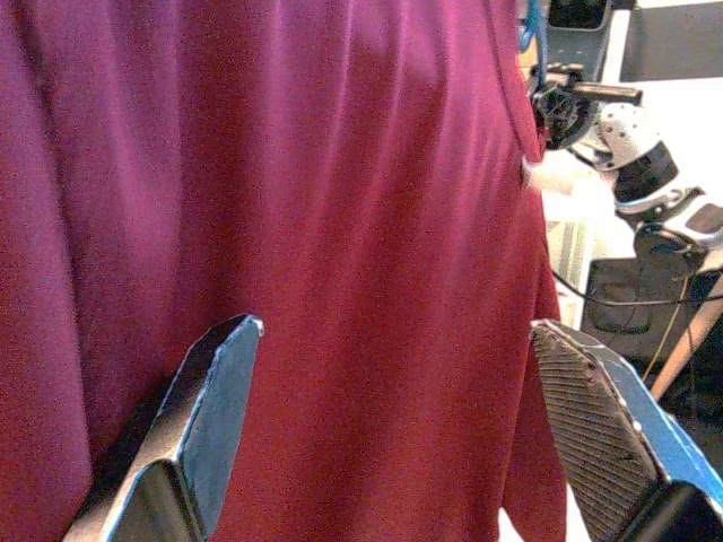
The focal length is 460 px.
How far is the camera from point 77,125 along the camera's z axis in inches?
2.66

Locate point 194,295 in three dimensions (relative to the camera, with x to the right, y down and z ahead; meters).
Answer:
(-0.036, 0.006, 0.098)

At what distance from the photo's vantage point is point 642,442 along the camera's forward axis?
0.067 metres

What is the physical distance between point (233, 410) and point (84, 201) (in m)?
0.043

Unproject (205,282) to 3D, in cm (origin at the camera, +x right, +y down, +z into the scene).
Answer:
(-3.6, 0.3, 10.4)

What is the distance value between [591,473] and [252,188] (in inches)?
3.41

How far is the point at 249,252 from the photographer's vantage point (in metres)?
0.107

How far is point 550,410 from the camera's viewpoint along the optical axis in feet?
0.315

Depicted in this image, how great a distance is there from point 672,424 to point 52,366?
95 millimetres

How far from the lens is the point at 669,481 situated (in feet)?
0.203

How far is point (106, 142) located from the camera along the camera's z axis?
7.1 centimetres

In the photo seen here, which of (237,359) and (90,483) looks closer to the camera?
(90,483)

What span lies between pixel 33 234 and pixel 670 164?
47.8 cm

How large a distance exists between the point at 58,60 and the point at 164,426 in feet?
0.178

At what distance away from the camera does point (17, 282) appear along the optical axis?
0.062m

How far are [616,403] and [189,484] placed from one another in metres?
0.067

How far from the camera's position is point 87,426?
75mm

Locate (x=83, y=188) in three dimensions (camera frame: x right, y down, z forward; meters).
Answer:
(-0.043, -0.012, 0.070)

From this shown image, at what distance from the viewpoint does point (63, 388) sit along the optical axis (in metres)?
0.069

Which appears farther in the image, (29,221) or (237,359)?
(237,359)
